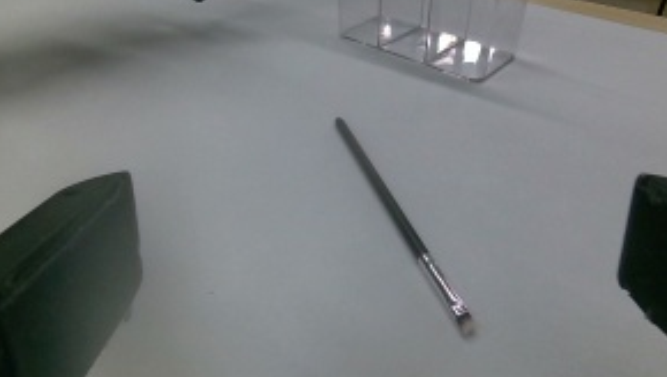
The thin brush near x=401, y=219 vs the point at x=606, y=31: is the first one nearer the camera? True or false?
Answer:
true
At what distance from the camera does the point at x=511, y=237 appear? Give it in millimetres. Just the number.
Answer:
220
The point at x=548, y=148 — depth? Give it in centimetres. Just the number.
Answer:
27
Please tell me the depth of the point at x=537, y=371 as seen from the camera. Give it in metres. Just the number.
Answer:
0.17
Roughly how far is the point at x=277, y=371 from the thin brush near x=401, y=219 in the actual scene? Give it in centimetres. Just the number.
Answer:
9
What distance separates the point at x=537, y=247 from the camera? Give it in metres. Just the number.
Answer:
0.22
